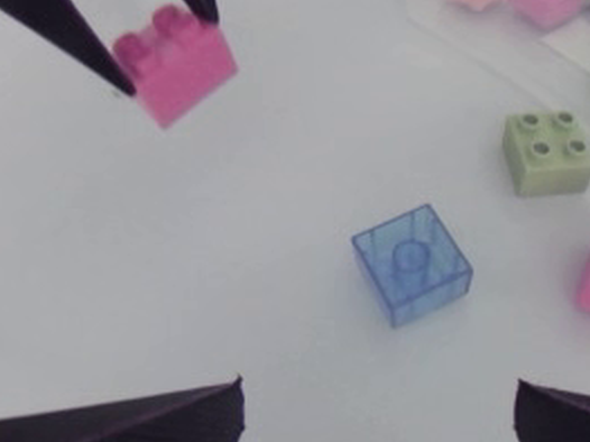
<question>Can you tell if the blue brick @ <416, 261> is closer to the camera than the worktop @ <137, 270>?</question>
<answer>Yes</answer>
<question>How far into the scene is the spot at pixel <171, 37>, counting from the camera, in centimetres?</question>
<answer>That's 14.8 centimetres.</answer>
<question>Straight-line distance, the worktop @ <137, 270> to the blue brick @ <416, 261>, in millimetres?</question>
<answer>I get 122 millimetres.</answer>
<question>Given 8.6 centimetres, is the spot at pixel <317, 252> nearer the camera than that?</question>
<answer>No</answer>
